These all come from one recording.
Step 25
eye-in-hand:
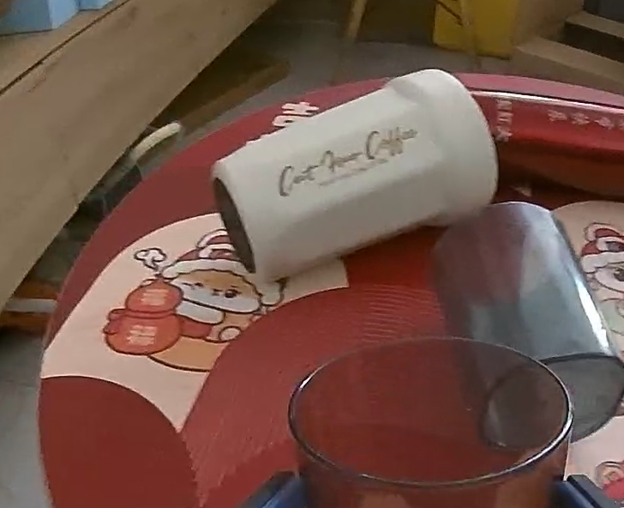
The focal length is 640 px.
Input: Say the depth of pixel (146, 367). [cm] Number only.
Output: 30.1
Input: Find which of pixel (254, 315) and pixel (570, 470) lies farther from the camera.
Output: pixel (254, 315)
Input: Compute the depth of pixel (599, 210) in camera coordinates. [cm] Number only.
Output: 38.5
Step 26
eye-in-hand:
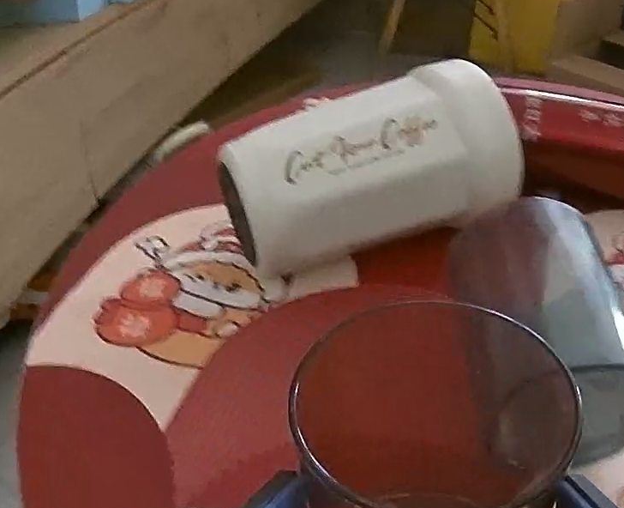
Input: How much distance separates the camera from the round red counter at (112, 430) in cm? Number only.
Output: 24.9
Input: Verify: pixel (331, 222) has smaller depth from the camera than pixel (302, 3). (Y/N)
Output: Y.
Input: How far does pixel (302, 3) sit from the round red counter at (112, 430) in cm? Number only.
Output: 137.7
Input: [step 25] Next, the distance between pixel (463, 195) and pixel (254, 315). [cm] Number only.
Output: 12.3
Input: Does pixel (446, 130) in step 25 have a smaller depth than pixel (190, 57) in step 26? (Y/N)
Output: Y.
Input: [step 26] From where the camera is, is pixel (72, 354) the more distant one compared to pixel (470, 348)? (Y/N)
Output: Y.
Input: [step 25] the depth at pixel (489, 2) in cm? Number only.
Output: 149.2
